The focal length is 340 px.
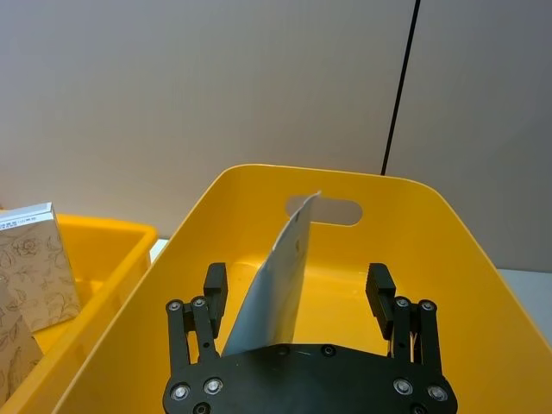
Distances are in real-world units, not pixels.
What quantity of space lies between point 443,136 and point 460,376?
0.218m

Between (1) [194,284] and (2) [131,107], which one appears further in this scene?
(2) [131,107]

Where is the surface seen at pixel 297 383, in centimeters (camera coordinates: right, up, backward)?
(0.6, -5.7, -10.8)

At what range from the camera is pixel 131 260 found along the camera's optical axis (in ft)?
0.887

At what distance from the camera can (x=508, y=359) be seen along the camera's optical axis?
18.2 cm

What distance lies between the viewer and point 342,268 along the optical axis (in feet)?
1.220

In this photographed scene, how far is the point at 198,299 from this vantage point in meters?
0.149

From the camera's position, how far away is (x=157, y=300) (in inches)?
7.79

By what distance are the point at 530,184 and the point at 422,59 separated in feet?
0.581

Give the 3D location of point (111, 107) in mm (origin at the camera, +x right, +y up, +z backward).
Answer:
(-172, 104, -350)

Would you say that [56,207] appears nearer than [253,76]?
No

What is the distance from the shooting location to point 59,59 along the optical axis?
1.085 ft

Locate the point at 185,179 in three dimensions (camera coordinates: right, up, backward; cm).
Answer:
(-10.5, 3.1, -38.6)

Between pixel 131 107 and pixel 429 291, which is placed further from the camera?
pixel 131 107

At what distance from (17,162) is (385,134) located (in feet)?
1.366

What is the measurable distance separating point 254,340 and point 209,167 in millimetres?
272

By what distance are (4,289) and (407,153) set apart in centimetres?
34.6

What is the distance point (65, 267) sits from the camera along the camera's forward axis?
0.906 feet

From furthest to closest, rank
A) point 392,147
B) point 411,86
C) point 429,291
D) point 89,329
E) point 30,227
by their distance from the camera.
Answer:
point 392,147 → point 411,86 → point 429,291 → point 30,227 → point 89,329

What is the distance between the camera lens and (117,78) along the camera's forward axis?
1.102 feet

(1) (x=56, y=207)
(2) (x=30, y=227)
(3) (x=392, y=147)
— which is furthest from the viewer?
(1) (x=56, y=207)

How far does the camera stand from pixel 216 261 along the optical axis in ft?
1.036
